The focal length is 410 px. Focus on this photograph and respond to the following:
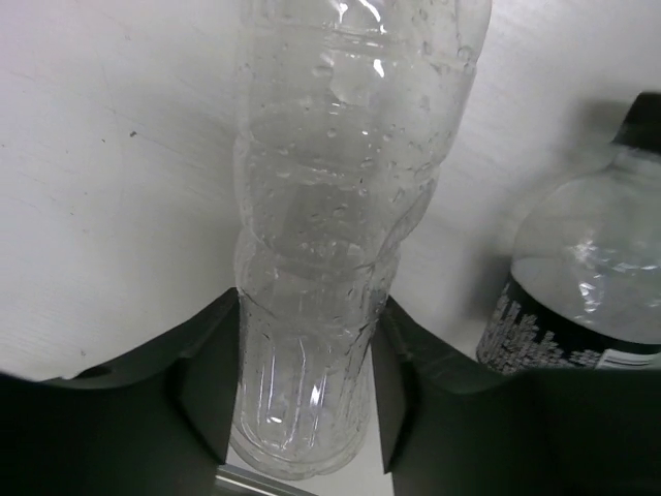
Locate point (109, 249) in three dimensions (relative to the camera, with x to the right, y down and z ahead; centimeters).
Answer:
(-9.8, -0.1, 18.6)

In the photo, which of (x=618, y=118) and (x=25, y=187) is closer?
(x=618, y=118)

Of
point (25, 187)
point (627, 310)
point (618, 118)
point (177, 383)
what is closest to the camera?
point (177, 383)

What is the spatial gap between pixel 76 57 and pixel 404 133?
0.123 meters

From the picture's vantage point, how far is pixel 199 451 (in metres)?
0.090

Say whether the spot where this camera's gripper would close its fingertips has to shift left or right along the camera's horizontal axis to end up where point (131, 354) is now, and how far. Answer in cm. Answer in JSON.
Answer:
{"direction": "left", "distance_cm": 3.6}

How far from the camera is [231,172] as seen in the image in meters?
0.165

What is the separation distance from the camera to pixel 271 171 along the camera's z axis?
0.137m

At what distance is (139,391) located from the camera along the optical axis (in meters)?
0.062

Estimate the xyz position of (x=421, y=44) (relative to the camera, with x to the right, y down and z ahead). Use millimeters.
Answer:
(32, -67, 131)

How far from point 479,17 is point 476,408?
0.137m

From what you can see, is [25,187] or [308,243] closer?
[308,243]

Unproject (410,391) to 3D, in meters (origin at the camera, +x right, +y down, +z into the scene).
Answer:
(0.016, 0.025, 0.073)

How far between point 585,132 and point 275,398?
156 millimetres

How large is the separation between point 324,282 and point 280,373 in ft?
0.133

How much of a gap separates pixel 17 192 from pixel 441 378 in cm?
19.2

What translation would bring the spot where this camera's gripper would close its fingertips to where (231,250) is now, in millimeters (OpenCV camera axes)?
(-35, -17, 33)

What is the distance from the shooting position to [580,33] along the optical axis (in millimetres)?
137

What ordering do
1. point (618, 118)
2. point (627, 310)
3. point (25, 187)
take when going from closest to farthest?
point (627, 310)
point (618, 118)
point (25, 187)

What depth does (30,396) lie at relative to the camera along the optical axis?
1.66 inches

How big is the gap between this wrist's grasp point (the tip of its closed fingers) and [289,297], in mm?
10

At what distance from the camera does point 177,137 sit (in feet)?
0.525

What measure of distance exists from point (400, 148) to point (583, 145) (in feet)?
0.244

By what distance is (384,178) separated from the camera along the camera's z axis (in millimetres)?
141

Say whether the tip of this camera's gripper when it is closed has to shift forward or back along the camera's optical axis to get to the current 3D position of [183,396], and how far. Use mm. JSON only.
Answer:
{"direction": "back", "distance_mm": 70}

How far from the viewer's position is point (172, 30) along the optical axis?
0.142 metres

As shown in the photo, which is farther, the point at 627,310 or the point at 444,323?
the point at 444,323
